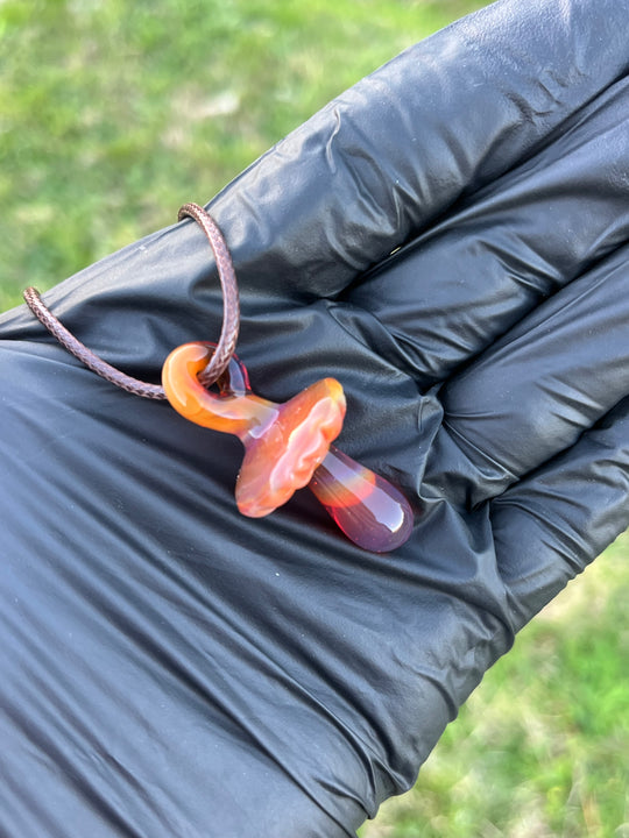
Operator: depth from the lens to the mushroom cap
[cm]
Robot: 16.0
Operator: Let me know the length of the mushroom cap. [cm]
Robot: 2.5
